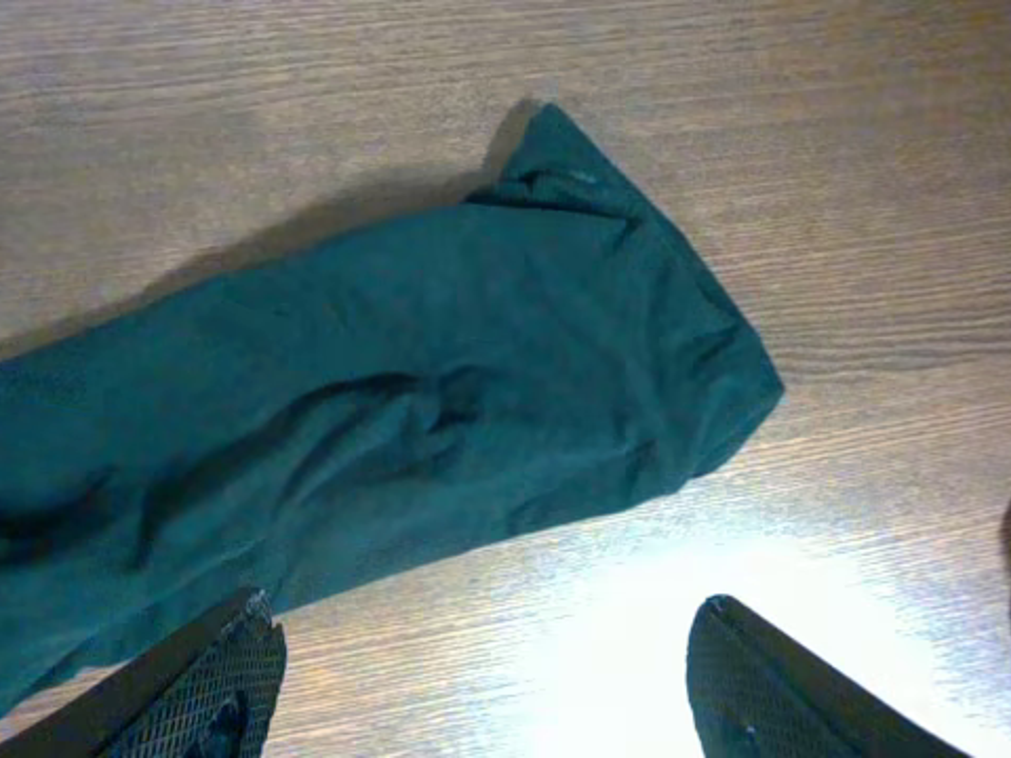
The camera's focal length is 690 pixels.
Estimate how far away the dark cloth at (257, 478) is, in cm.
28.1
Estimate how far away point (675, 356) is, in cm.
28.6
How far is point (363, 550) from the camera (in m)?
0.281
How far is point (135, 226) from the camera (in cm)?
29.4
